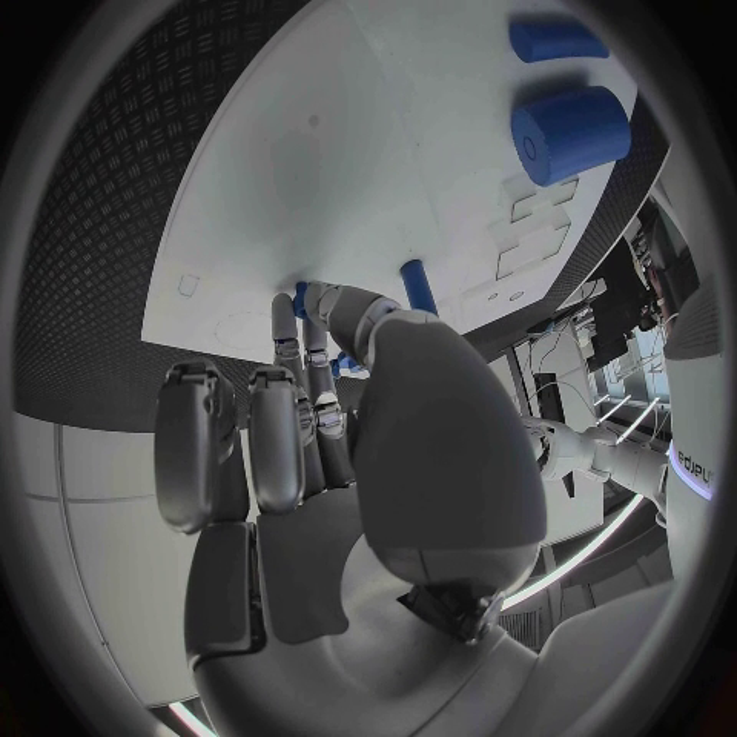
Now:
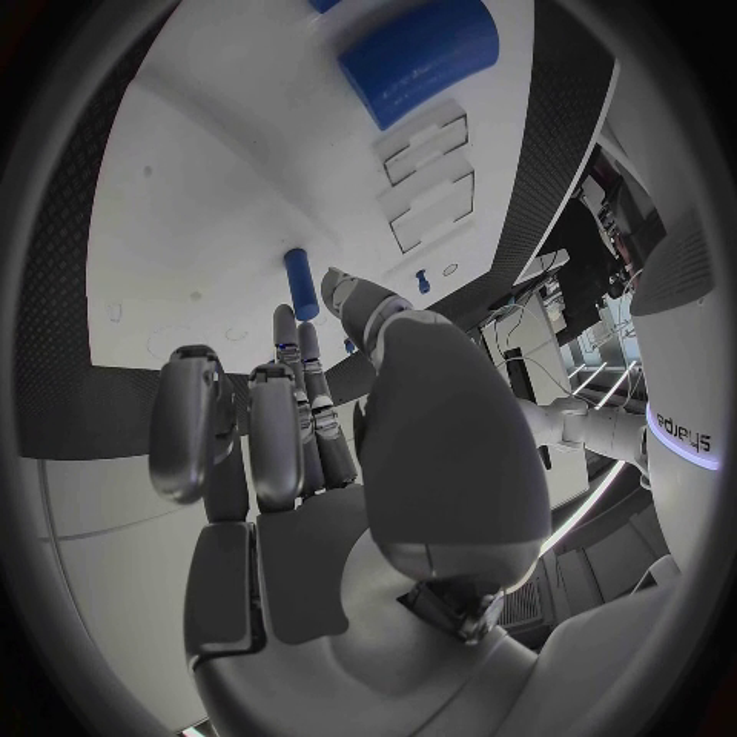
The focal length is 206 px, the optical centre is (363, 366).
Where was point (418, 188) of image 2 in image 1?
[528, 228]
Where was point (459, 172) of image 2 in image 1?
[561, 222]
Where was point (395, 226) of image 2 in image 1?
[502, 257]
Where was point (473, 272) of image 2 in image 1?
[530, 299]
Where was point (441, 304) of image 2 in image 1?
[493, 324]
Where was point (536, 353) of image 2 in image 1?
[567, 379]
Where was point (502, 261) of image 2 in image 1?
[556, 292]
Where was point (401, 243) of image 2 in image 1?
[498, 271]
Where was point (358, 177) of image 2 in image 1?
[484, 206]
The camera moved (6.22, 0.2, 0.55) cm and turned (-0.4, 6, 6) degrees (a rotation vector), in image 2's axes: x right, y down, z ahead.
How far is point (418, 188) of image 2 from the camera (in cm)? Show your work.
In image 1: (528, 228)
Lens distortion: too large to triangulate
Estimated depth ≈ 11.3 cm
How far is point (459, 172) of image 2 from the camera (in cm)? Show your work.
In image 1: (561, 222)
Lens distortion: too large to triangulate
Estimated depth ≈ 10.5 cm
